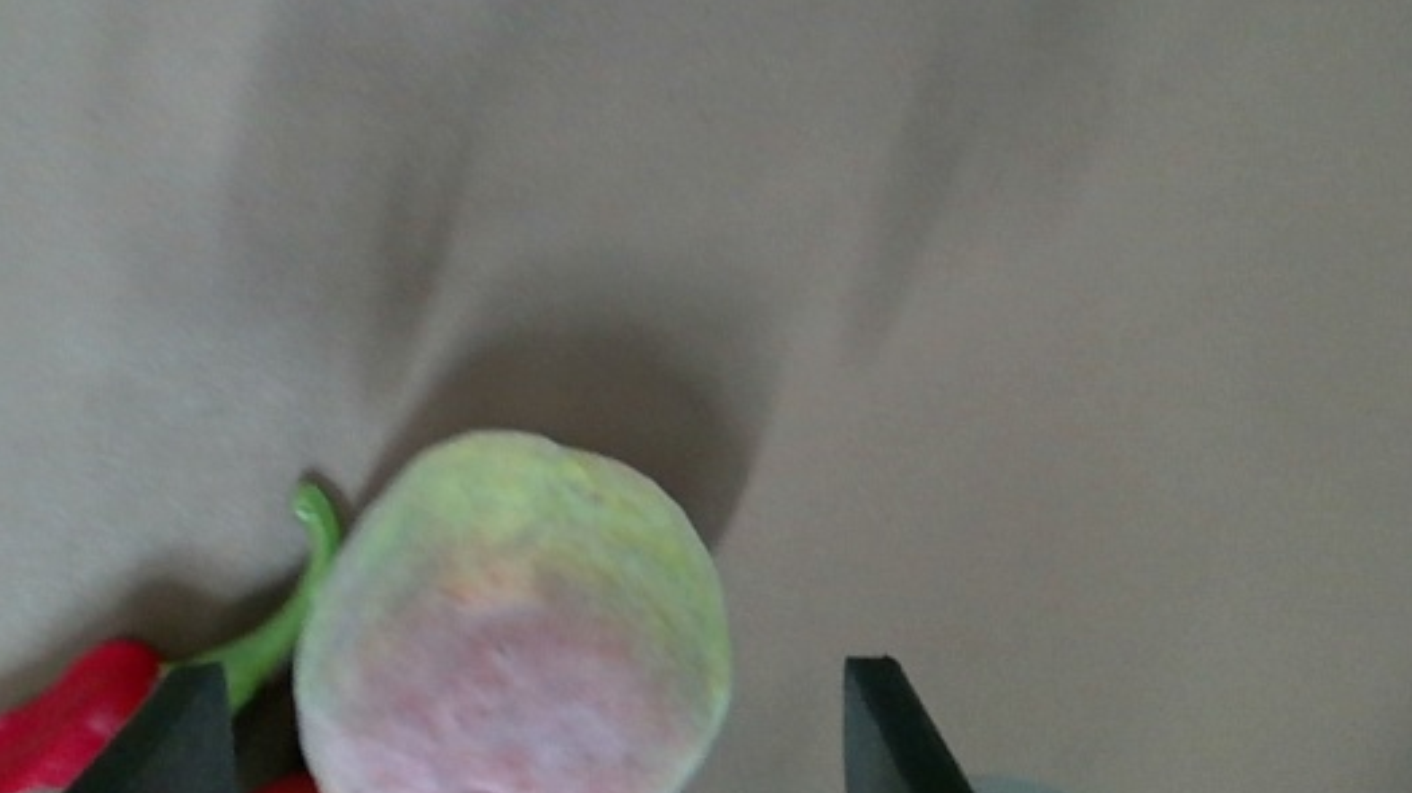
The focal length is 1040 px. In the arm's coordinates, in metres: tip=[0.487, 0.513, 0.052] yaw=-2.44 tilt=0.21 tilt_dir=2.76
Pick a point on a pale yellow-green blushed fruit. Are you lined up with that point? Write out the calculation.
Pale yellow-green blushed fruit: at (515, 659)
Where the gripper would land: (538, 678)
Error right in the picture ≈ -0.003 m
Error up in the picture ≈ 0.009 m
Picture right, in the arm's axes = (cos(yaw), sin(yaw)) = (cos(-2.44), sin(-2.44)) = (-0.764, -0.645)
Picture up, in the arm's axes = (-sin(yaw), cos(yaw)) = (0.645, -0.764)
Move = error right × picture right + error up × picture up = -0.003 × (-0.764, -0.645) + 0.009 × (0.645, -0.764) = (0.008, -0.005) m
Goal = tip + move = (0.487, 0.513) + (0.008, -0.005) = (0.495, 0.508) m
Length of the move = √(0.008² + (-0.005)²) = 0.009 m
Lined up (within 0.02 m)? 0.009 < 0.02, so yes
